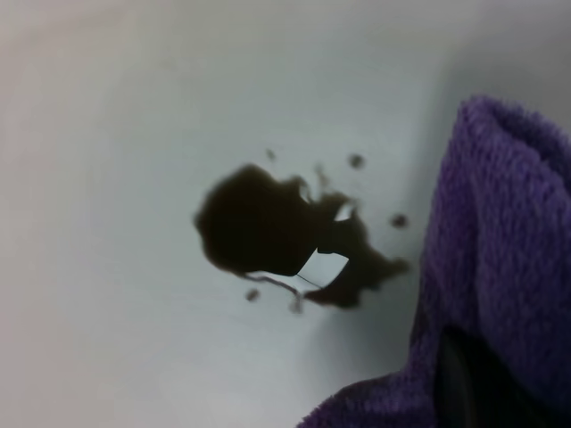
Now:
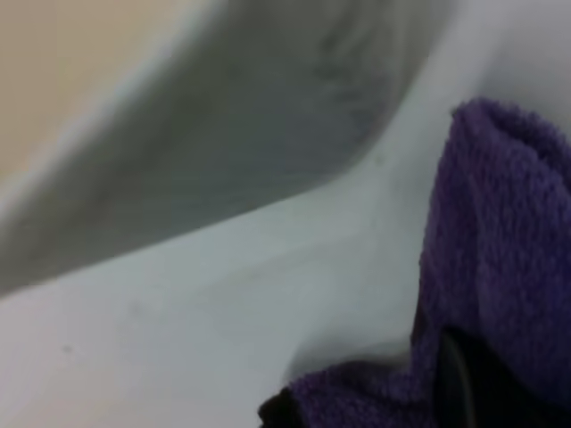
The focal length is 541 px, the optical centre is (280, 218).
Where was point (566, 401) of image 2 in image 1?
on the gripper
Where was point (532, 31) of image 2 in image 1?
out of view
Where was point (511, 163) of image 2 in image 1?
moved
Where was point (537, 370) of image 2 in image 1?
on the gripper
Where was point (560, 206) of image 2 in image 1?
moved
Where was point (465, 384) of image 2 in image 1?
on the gripper
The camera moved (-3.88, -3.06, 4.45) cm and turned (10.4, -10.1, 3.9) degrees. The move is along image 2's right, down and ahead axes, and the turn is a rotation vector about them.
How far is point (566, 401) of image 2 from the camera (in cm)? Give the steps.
In image 1: it moves with the camera, so can't triangulate
Depth ≈ 9.5 cm
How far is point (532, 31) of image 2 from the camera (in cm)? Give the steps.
In image 1: out of view, so can't triangulate
Depth ≈ 12.4 cm
